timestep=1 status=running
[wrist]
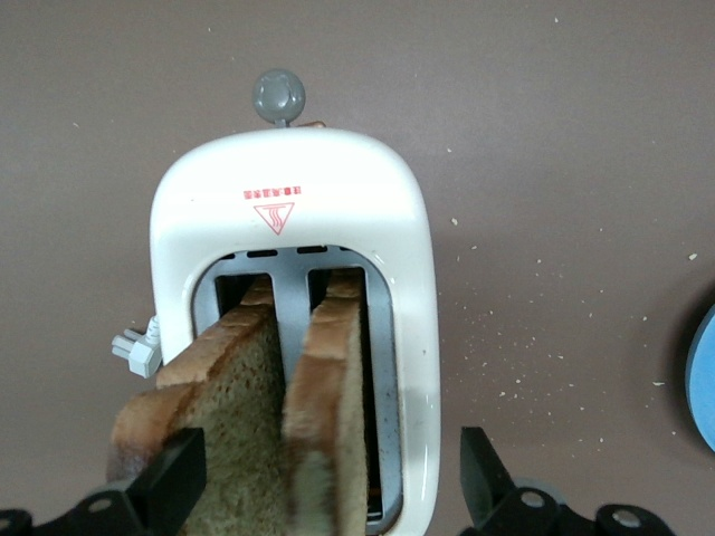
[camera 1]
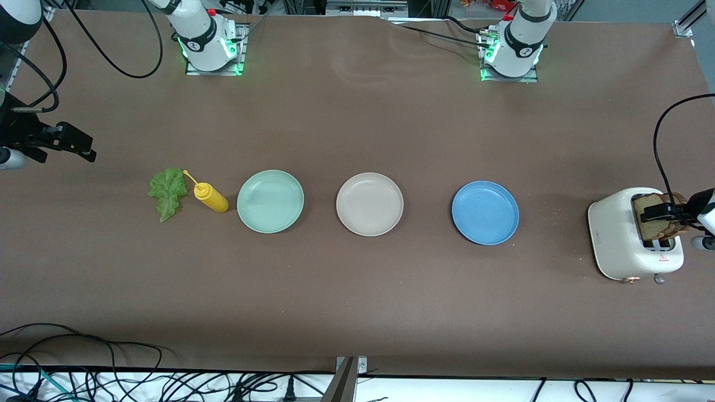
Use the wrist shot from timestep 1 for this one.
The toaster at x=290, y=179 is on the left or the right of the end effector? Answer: left
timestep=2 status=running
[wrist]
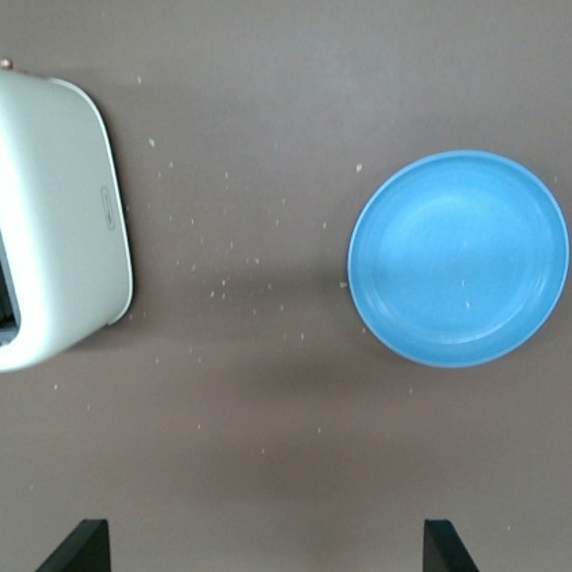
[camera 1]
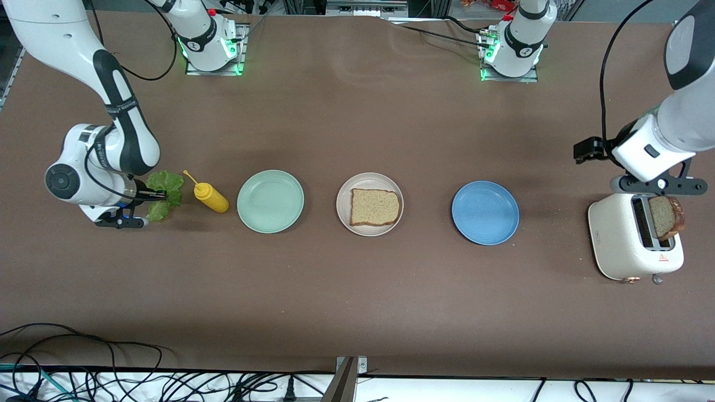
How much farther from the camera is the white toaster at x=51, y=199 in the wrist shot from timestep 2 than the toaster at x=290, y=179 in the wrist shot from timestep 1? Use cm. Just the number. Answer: 21.3
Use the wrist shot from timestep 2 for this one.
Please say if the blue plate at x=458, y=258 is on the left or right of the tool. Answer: right
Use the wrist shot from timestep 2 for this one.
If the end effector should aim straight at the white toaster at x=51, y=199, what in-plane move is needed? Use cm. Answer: left 17.6, then up 13.8
